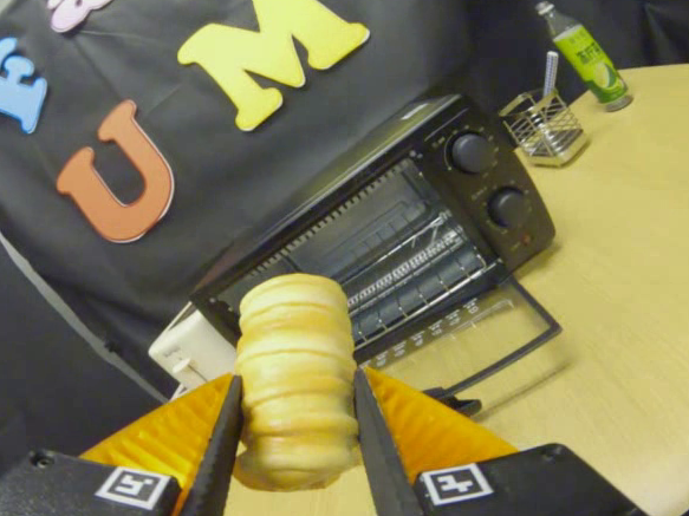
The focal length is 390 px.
Find the green bottle. Give the pixel, then the depth in metres. If something is missing from the image, reply "null". <589, 59>, 0.393m
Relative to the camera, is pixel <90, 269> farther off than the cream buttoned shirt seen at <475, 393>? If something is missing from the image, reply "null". null
Judge whether pixel <467, 158> lies more than 0.2m away from the camera. yes
